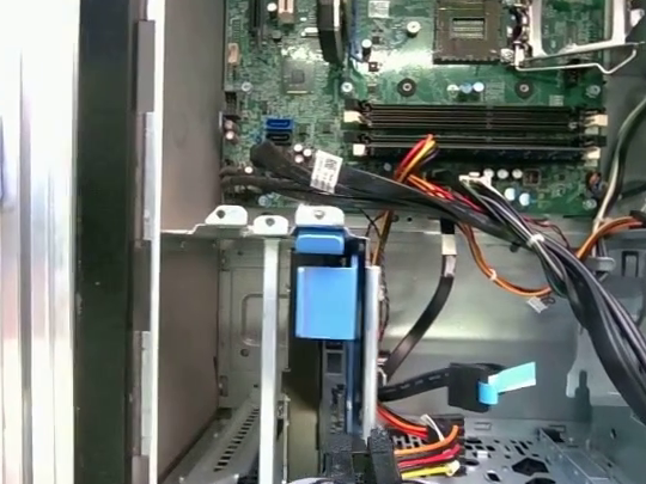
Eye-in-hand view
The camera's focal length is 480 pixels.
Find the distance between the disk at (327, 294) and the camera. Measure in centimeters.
17.1 centimeters.
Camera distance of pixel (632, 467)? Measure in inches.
10.1 inches.
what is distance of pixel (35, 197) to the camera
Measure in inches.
13.6 inches.
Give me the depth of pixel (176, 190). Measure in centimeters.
24.1 centimeters.
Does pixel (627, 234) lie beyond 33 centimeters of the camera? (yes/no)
No.
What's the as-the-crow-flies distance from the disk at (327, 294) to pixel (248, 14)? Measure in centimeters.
22.7 centimeters.
